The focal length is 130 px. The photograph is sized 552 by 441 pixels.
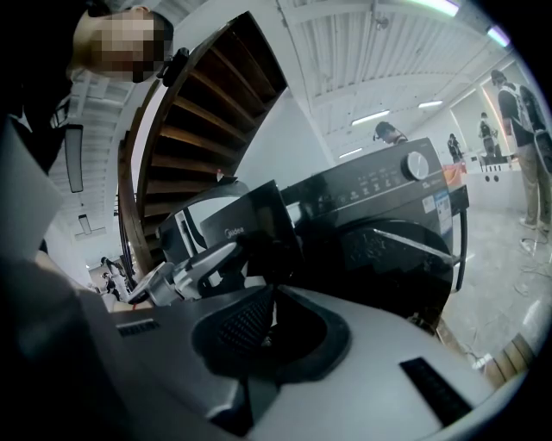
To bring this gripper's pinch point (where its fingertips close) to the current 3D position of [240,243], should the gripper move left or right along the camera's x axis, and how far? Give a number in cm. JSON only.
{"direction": "left", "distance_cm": 5.6}

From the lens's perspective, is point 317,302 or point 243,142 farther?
point 243,142

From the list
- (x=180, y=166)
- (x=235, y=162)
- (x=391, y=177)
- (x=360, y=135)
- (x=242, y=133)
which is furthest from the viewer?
(x=360, y=135)

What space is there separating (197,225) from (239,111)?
146.6 centimetres

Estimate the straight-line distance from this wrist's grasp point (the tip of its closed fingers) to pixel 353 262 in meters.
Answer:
0.216

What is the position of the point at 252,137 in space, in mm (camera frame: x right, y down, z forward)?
(-376, -1237, 1676)

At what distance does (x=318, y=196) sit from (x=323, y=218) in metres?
0.050

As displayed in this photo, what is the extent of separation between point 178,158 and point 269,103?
147.1cm

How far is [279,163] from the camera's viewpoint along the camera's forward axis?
5.631 ft

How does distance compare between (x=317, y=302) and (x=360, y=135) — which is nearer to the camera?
(x=317, y=302)

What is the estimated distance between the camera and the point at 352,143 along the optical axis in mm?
3223

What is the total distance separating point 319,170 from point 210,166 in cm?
144.9

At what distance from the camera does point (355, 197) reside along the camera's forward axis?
0.256 metres

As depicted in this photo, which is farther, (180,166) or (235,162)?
(235,162)

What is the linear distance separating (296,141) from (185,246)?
1.764 metres

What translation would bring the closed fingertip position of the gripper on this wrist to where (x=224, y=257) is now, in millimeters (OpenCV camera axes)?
(-73, 0, 77)

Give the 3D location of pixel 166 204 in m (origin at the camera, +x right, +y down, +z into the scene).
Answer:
(-1.317, -0.206, 1.240)

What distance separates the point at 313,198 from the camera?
28.8cm

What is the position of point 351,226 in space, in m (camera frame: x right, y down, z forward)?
(0.159, 0.011, 0.259)

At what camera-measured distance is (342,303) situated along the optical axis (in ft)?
0.230

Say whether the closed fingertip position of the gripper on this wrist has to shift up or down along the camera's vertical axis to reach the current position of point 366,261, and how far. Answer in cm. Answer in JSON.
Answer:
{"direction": "down", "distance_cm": 2.8}

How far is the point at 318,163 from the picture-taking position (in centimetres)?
161.4

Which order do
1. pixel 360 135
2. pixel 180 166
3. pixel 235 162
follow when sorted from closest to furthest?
pixel 180 166 → pixel 235 162 → pixel 360 135

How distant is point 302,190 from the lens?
29.5 cm

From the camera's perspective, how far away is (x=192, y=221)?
594 mm

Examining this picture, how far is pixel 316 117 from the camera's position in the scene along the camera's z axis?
2.489 m

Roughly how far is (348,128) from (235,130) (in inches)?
137.47
